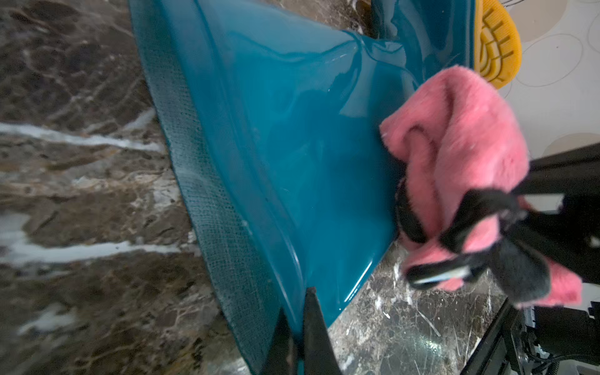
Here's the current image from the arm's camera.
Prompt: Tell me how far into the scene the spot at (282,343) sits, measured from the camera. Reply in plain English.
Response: Close to 6.6 centimeters.

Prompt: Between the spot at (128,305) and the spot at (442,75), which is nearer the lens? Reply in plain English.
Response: Should be the spot at (128,305).

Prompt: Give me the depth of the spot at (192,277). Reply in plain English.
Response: It's 9.8 centimeters away.

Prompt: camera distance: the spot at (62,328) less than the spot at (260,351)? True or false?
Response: true

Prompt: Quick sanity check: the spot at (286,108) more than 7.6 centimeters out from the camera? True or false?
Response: true

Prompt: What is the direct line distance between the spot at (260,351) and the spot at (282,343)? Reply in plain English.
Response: Looks like 5.0 centimeters.

